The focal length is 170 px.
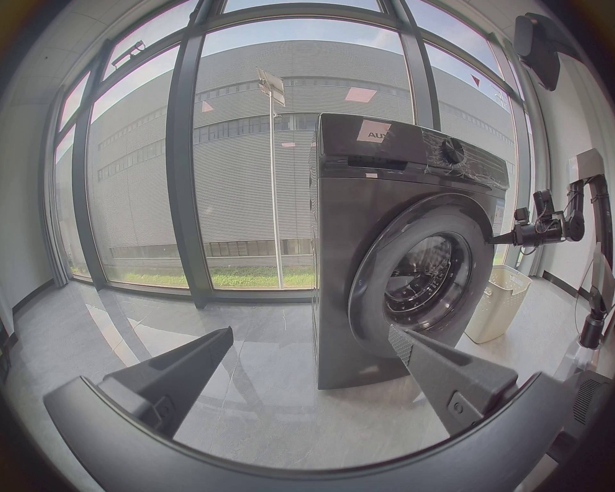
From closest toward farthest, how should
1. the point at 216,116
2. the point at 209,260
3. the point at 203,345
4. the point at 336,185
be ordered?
the point at 203,345
the point at 336,185
the point at 216,116
the point at 209,260

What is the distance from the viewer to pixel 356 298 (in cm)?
32.5

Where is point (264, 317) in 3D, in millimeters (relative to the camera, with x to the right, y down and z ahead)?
(-257, 426, 932)

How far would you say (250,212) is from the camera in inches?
37.48

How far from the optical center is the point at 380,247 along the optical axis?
30.8 cm

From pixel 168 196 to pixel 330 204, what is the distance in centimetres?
95.1

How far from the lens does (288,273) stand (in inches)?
42.62

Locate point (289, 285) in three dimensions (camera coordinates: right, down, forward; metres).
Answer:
(-0.121, 0.266, 1.110)

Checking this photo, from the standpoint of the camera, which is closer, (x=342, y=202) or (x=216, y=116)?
(x=342, y=202)

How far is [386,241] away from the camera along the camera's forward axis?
0.314 meters

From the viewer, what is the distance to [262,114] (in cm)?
77.3

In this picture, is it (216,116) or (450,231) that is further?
(216,116)

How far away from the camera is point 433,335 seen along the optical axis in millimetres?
439

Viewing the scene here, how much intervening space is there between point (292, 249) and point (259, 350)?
0.594 meters

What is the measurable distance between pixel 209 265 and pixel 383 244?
1117 mm

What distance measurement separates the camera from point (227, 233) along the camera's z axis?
989 mm

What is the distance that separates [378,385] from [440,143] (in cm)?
80.6
